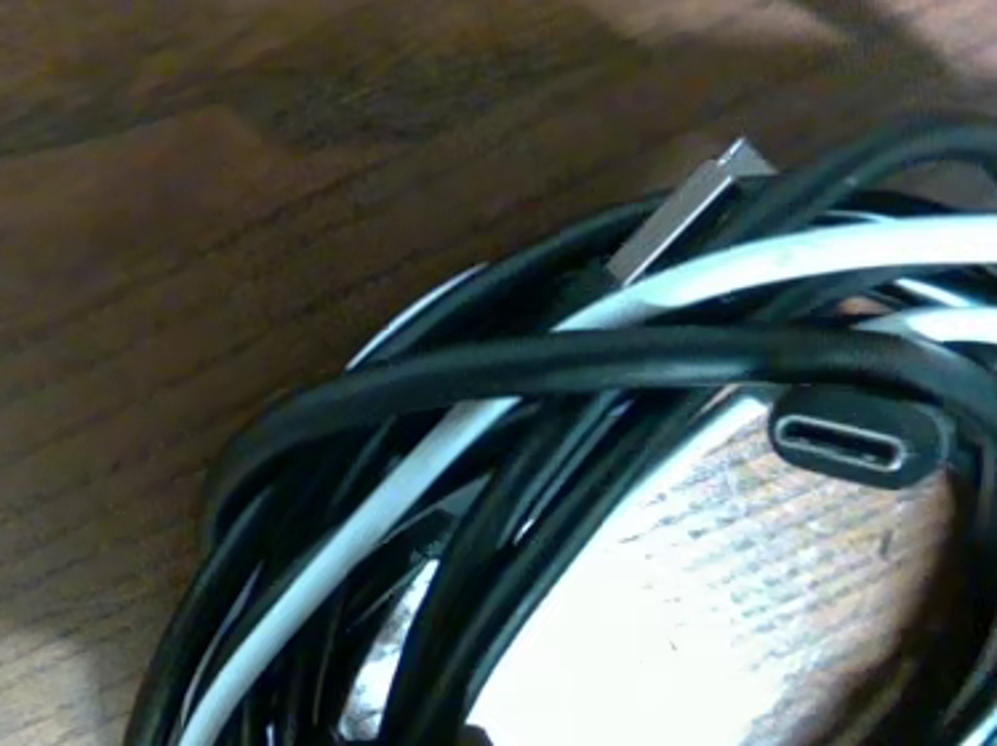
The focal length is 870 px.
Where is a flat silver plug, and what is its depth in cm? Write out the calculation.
Pixel: (683, 209)
Endpoints: (607, 269), (757, 153)
Size in the image = √((757 − 607)² + (269 − 153)²) = 190 px
Physical size ≈ 1.9 cm
Depth = focal length × physical size / size in the image = 870 × 1.9 / 190 = 8.7 cm
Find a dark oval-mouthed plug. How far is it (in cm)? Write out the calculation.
Pixel: (862, 435)
Endpoints: (770, 416), (943, 459)
Size in the image = √((943 − 770)² + (459 − 416)²) = 178 px
Physical size ≈ 1.5 cm
Depth = focal length × physical size / size in the image = 870 × 1.5 / 178 = 7.3 cm
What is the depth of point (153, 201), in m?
0.088
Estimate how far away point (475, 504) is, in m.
0.084
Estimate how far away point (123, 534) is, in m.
0.100
